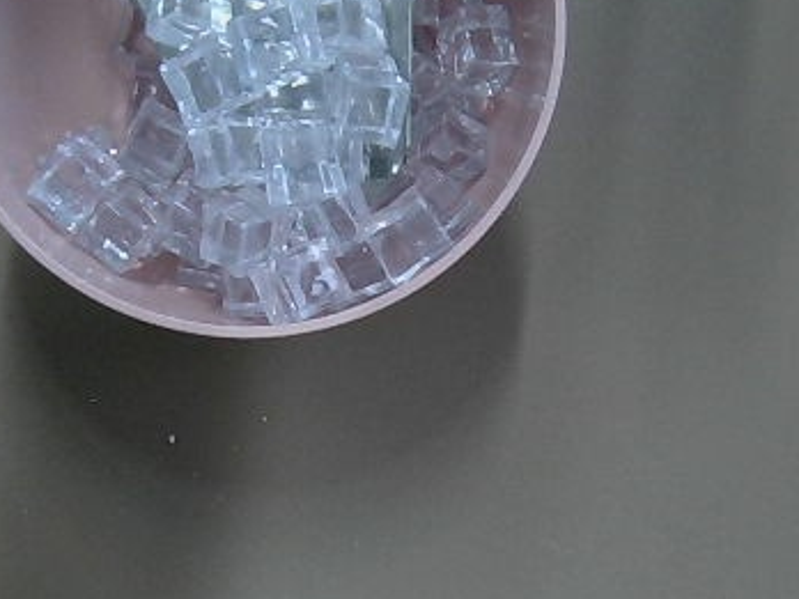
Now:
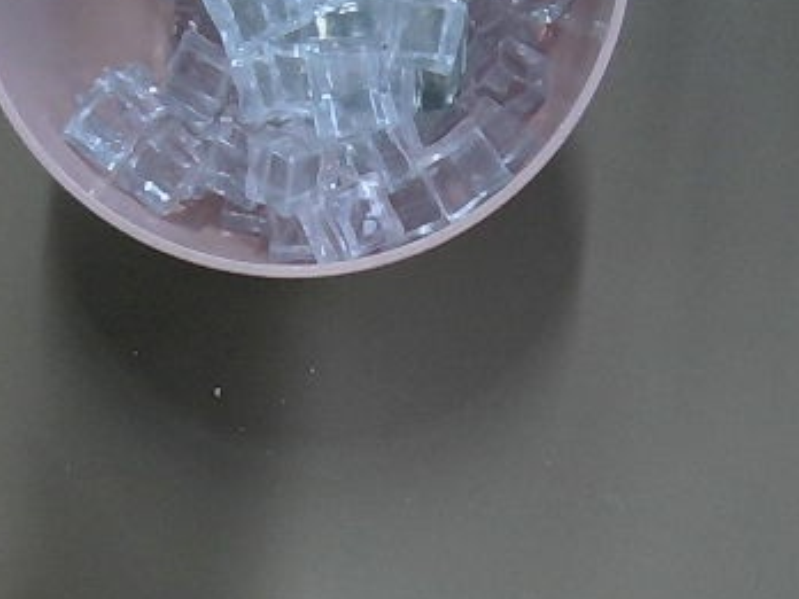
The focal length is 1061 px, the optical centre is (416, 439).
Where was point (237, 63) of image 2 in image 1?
[193, 132]
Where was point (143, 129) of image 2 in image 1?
[103, 192]
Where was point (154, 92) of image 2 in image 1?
[114, 155]
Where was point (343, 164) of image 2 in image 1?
[294, 228]
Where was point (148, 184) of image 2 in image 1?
[106, 243]
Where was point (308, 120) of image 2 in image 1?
[261, 186]
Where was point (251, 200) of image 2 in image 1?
[205, 260]
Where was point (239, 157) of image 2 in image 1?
[195, 220]
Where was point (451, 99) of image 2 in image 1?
[396, 169]
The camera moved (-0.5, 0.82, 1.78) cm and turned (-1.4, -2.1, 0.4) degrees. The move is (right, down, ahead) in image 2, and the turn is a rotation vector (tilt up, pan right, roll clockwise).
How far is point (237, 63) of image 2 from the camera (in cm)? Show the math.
Same point in image 1: (193, 132)
Lens distortion: small
Without the rotation = (193, 132) rotated by (1.4, 2.1, -0.4) degrees = (230, 107)
Parallax in y = 107 - 63 = 44 px
Pixels from centre = 107 - 439 = -332 px
Depth = (focal length · move down - pixels from centre · move ahead) / parallax = (1061 · 0.82 - (-332) · 1.78) / 44 = (870.02 - (-590.96)) / 44 = 1460.98 / 44 = 33.2 cm
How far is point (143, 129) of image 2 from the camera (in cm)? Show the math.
Same point in image 1: (103, 192)
Lens distortion: small
Without the rotation = (103, 192) rotated by (1.4, 2.1, -0.4) degrees = (141, 169)
Parallax in y = 169 - 129 = 40 px
Pixels from centre = 169 - 439 = -270 px
Depth = (focal length · move down - pixels from centre · move ahead) / parallax = (1061 · 0.82 - (-270) · 1.78) / 40 = (870.02 - (-480.6)) / 40 = 1350.62 / 40 = 33.8 cm
